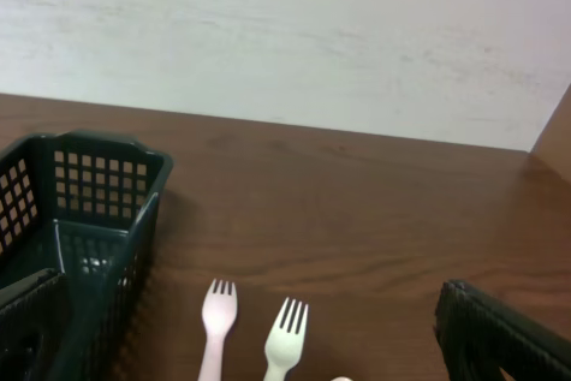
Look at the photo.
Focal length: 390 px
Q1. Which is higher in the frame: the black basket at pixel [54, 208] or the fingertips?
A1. The black basket at pixel [54, 208] is higher in the frame.

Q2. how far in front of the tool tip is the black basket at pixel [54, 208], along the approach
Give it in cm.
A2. About 22.6 centimeters along the axis.

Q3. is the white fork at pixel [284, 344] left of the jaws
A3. nope

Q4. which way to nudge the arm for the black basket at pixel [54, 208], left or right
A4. left

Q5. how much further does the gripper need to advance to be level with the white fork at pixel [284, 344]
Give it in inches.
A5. Looks like 5.1 inches.

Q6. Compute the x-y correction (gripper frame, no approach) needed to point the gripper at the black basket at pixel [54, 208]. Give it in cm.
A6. The gripper should go 17.6 centimeters to the left and 11.0 centimeters down.

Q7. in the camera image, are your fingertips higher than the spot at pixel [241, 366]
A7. Yep.

